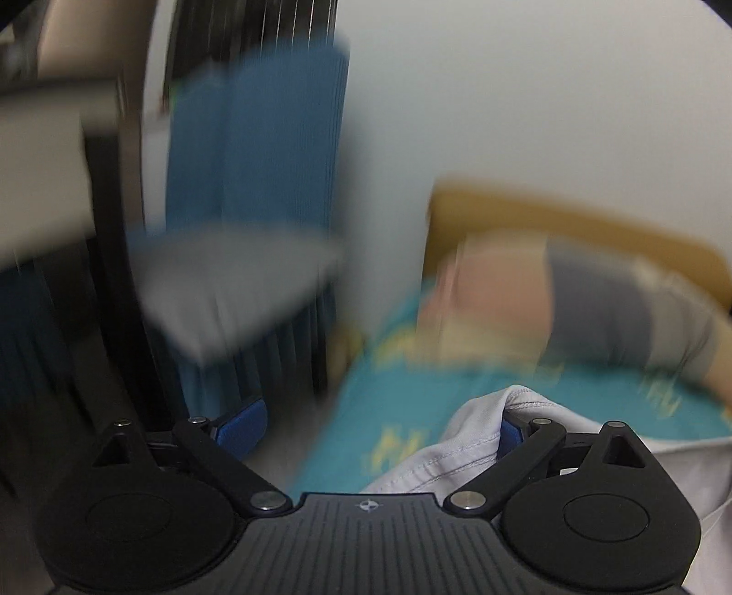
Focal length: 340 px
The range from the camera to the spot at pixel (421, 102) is 27 inches.
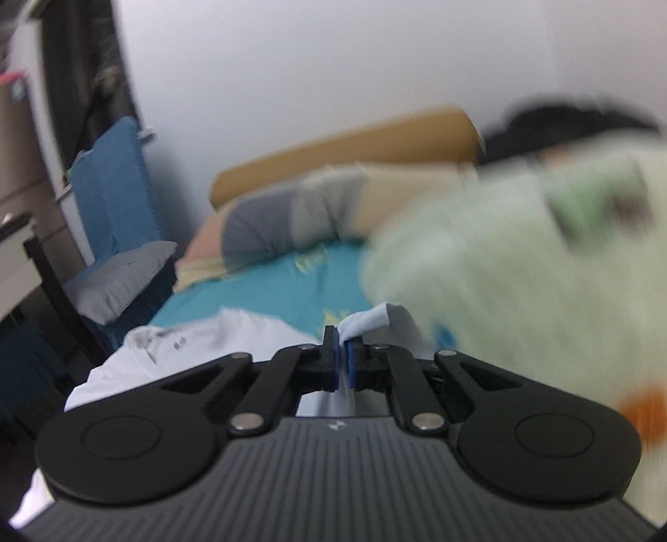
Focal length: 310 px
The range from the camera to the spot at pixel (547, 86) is 28 inches.
